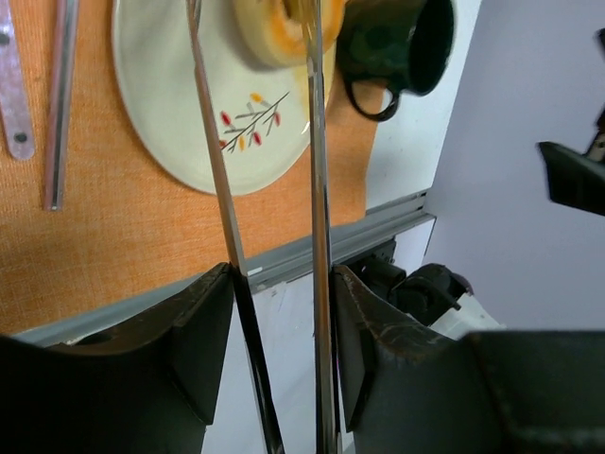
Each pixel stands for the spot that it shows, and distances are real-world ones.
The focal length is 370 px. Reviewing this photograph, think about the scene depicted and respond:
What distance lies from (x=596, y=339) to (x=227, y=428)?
497mm

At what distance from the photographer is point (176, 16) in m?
0.227

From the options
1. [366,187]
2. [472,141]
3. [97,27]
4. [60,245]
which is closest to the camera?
[97,27]

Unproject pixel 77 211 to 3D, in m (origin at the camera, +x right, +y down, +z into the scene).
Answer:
(-0.135, -0.012, 0.228)

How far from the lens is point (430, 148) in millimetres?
658

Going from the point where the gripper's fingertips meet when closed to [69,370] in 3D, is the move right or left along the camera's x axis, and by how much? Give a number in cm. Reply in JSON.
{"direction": "left", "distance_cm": 2.3}

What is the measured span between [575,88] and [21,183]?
2.495 ft

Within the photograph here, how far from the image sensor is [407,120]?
0.549 m

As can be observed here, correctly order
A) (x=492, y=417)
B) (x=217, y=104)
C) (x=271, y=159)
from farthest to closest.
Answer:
(x=271, y=159) > (x=217, y=104) > (x=492, y=417)

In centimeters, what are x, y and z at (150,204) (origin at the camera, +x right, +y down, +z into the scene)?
(-10.4, -1.8, 26.5)

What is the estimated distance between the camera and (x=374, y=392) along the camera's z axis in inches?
2.83

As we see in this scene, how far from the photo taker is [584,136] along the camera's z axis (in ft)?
1.996

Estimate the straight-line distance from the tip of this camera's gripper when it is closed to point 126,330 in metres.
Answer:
0.075

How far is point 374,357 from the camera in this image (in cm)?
7.1

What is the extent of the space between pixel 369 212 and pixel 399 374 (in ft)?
1.690

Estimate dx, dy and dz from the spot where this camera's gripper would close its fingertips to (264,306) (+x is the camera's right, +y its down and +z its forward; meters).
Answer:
(-0.031, 0.071, 0.279)

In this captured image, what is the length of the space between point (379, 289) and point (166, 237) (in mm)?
371

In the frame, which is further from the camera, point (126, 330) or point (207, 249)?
point (207, 249)

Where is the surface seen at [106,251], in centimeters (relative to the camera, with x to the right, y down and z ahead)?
(-12.7, 1.4, 24.8)

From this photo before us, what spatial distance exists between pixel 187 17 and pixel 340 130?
0.722 ft

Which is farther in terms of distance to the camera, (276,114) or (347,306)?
(276,114)

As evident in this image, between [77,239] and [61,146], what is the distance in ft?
0.203

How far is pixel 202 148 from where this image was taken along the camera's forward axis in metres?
0.276

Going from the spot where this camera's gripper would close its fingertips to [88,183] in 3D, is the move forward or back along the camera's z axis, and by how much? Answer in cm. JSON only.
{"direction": "forward", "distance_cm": 7.9}

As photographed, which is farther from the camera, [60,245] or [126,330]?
[60,245]

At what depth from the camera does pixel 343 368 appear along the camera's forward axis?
0.383 ft

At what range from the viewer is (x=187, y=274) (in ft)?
0.985
